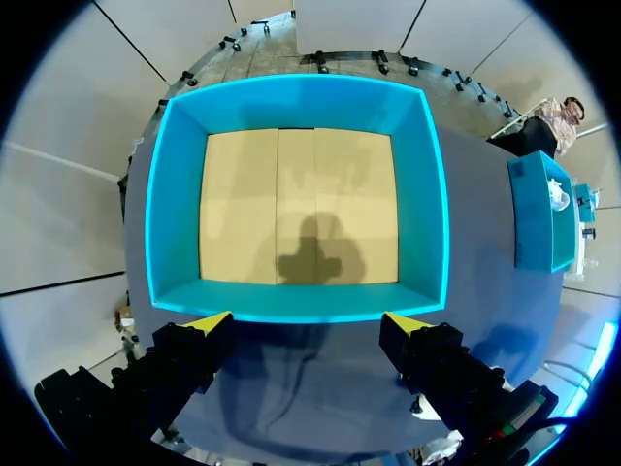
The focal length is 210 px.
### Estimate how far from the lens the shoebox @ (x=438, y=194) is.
0.212 metres.

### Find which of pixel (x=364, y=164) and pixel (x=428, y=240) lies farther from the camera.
Pixel (x=364, y=164).

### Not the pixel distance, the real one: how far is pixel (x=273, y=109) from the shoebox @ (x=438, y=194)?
0.270 metres.

